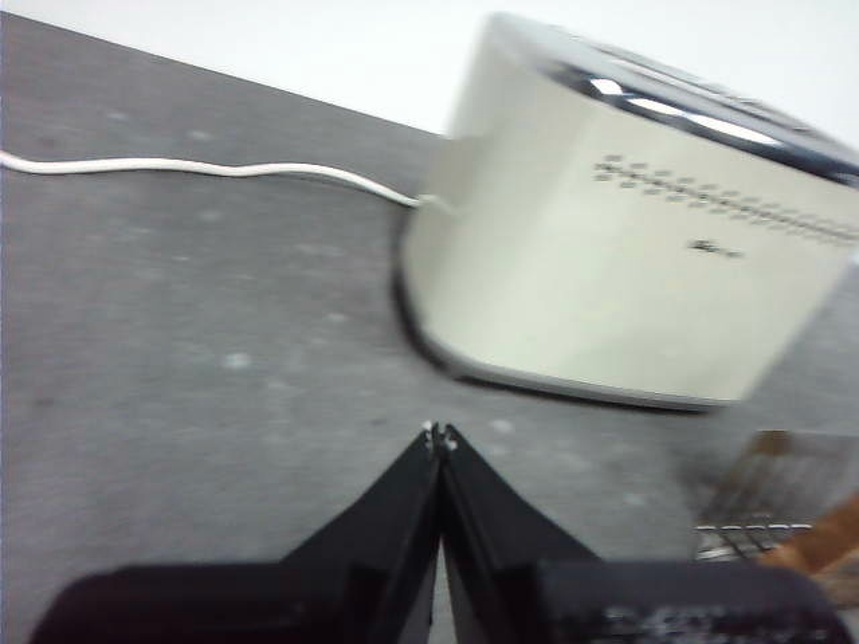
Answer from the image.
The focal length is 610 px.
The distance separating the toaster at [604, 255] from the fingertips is 7.9 inches.
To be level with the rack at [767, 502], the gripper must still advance 7.4 inches.
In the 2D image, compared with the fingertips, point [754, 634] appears lower.
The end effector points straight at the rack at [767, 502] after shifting 7.6 inches right and 6.1 inches down.
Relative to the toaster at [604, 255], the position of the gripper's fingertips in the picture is lower.
